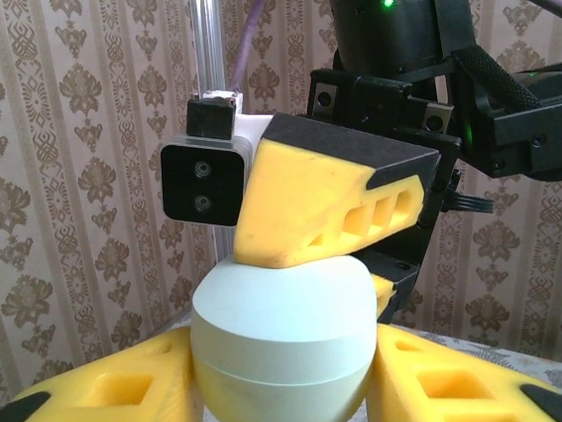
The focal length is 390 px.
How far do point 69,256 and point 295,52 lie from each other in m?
0.514

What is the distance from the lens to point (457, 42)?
0.202 metres

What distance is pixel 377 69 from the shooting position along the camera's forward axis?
0.665 ft

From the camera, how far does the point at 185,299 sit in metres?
0.814

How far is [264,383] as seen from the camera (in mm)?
67

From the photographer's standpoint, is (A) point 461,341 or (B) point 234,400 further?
(A) point 461,341

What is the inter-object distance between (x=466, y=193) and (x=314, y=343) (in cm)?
64.5

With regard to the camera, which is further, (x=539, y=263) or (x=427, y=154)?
(x=539, y=263)

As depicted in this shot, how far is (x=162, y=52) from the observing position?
685 mm

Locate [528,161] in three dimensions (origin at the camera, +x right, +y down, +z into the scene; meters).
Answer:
(0.126, -0.025, 0.196)

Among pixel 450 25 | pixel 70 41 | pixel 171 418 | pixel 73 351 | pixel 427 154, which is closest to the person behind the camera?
pixel 171 418

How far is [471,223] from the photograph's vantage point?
647mm

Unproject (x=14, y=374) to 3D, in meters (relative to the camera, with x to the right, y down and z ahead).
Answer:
(-0.360, 0.221, 0.515)

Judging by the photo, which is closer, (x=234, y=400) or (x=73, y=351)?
(x=234, y=400)

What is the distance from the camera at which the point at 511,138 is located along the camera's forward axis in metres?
0.192

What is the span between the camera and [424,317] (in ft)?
2.411

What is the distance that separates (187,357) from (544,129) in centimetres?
19.7

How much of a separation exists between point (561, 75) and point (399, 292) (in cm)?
14.5

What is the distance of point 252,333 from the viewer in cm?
6.7

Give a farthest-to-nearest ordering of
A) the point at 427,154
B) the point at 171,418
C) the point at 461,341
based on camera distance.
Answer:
1. the point at 461,341
2. the point at 427,154
3. the point at 171,418

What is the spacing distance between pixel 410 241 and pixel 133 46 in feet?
2.060

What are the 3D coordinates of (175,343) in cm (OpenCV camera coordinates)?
(-2.2, 2.7, 8.0)

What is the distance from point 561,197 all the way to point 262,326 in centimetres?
66.1
